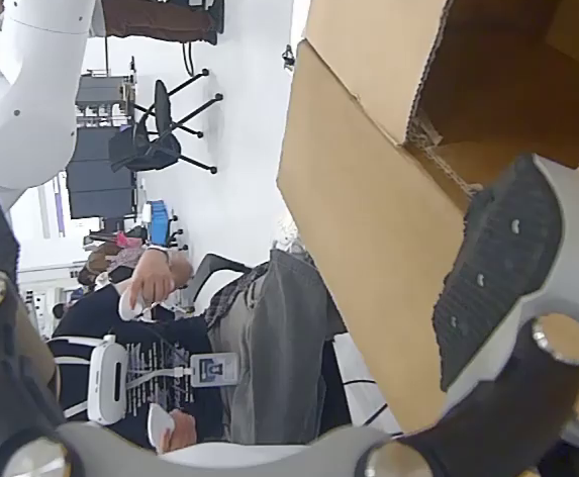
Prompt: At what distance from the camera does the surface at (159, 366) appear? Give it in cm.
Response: Approximately 118.5 centimeters

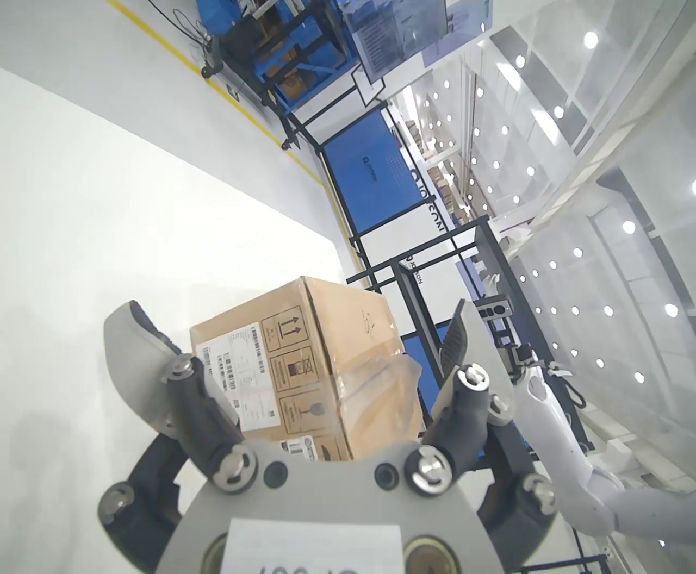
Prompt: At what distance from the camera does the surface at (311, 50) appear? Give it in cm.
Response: Approximately 219.3 centimeters

